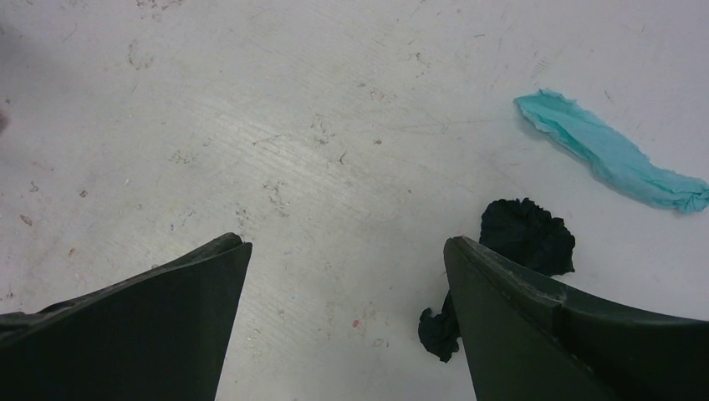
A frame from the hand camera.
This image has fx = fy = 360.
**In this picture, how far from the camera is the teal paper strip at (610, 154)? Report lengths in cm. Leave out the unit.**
25.0

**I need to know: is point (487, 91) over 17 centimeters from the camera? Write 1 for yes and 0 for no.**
1

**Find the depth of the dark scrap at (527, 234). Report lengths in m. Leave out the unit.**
0.245

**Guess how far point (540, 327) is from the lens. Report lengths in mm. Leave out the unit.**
77

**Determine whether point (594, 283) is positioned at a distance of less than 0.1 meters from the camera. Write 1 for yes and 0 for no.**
0

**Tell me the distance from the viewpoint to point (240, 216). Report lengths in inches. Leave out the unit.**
10.3

